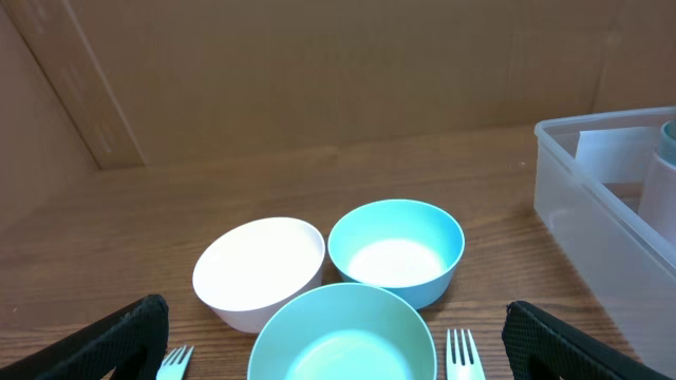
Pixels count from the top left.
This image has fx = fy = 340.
### how far sideways is the green bowl at pixel (349, 333) from the tool tip
right by 0.9cm

### how far sideways is the teal cup at pixel (397, 238) from the tool tip
A. left by 6.3cm B. right by 6.3cm
B

### how far sideways is the fork at pixel (174, 363) from the tool tip
A. left by 13.0cm B. right by 13.0cm
A

### In the camera's picture, would you move the gripper up or down to point at the green bowl at pixel (349, 333)?
A. up B. down
B

### Robot, how far up or down in your own frame do you need to shift to line up with the fork at pixel (174, 363)?
A. down by 17.0cm B. up by 17.0cm
A

### Along the line the hand is pointing, how far ahead of the fingertips does the fork at pixel (174, 363) lie?
A. 11.1cm B. 7.1cm
A

